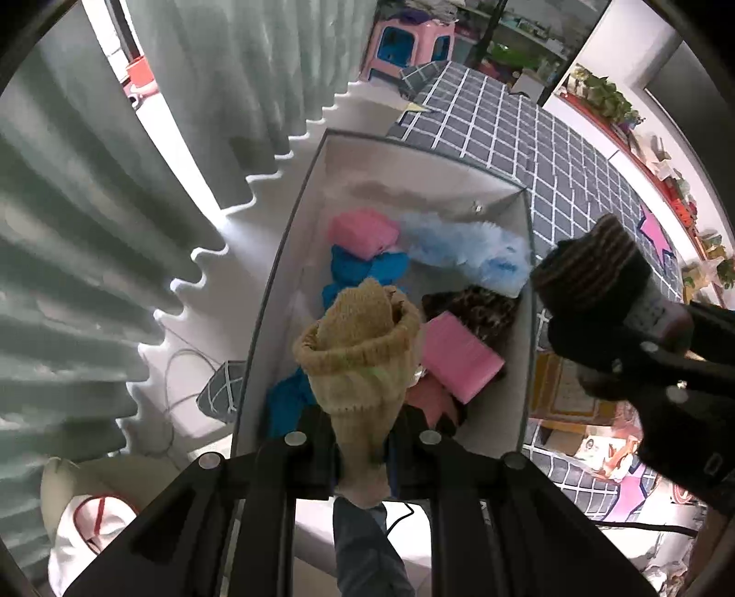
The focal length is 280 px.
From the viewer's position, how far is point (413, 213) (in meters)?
0.313

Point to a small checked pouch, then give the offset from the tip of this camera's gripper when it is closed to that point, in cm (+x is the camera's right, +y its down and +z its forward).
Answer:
(221, 391), offset (-16.2, 5.6, 15.9)

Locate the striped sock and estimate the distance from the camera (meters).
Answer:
(593,271), 0.073 meters

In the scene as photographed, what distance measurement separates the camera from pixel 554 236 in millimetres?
334

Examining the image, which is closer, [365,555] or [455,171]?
[455,171]

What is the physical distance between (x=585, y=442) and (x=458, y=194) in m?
0.310

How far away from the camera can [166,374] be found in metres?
0.749

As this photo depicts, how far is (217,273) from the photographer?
84.6 cm

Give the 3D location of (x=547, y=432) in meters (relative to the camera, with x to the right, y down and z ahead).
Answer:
(0.233, 0.150, 0.272)

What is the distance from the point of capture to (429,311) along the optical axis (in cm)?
27.4

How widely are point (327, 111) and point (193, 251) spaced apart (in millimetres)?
843

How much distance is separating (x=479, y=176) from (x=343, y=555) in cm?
60.1

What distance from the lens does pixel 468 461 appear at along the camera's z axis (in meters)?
0.067

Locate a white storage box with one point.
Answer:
(294, 239)

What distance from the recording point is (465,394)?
0.636 feet

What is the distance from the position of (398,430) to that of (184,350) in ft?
2.969

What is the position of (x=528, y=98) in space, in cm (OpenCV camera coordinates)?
(37.3, -47.7, 40.6)

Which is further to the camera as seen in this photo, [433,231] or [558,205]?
[558,205]

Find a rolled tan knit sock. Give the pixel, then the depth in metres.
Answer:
(363,358), 0.077 metres

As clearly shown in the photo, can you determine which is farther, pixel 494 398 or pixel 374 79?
pixel 374 79

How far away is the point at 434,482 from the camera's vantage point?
0.065m
